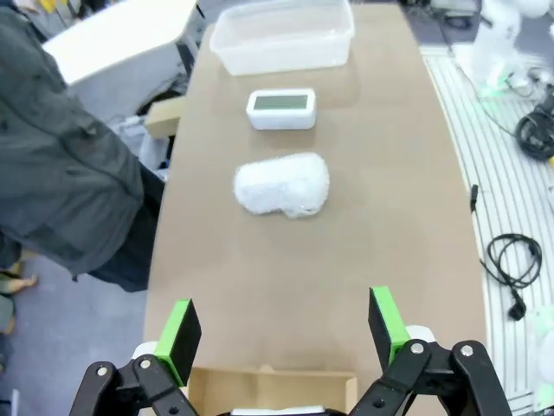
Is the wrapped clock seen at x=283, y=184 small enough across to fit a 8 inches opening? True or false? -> true
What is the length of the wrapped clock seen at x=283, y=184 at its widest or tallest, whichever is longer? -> 6.1 inches
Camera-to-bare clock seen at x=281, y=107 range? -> 23.6 inches
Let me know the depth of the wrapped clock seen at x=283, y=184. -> 19.4 inches
